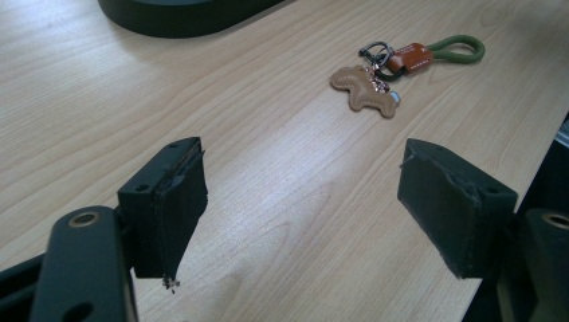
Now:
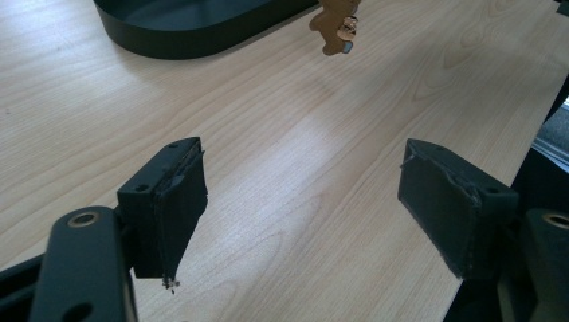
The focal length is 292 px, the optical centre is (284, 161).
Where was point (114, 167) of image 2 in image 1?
[109, 151]
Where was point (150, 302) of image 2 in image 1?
[147, 297]
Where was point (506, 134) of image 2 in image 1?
[530, 120]
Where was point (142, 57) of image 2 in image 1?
[140, 35]
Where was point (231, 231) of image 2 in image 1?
[234, 221]
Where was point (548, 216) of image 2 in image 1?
on the gripper
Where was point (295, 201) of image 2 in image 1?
[303, 190]
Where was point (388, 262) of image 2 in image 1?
[403, 256]
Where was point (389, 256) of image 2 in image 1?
[404, 250]
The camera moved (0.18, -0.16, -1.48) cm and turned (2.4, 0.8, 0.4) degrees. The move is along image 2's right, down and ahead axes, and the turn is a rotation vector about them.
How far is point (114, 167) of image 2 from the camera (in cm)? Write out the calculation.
Same point in image 1: (109, 151)
Lens distortion: small
Without the rotation = (109, 151) rotated by (-2.4, -0.8, -0.4) degrees = (103, 164)
Disparity in x = 103 − 114 = -11 px
Pixels from centre = 103 − 284 = -181 px
Depth = (focal length × move right − pixels from centre × move ahead) ÷ disparity = (292 × 0.18 − (-181) × (-1.48)) ÷ (-11) = (52.56 − 267.88) ÷ (-11) = -215.32 ÷ (-11) = 19.6 cm
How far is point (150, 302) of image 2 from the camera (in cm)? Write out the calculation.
Same point in image 1: (147, 297)
Lens distortion: small
Without the rotation = (147, 297) rotated by (-2.4, -0.8, -0.4) degrees = (140, 314)
Disparity in y = 314 − 302 = 12 px
Pixels from centre = 314 − 161 = 153 px
Depth = (focal length × move down − pixels from centre × move ahead) ÷ disparity = (292 × (-0.16) − 153 × (-1.48)) ÷ 12 = (-46.72 − (-226.44)) ÷ 12 = 179.72 ÷ 12 = 15.0 cm
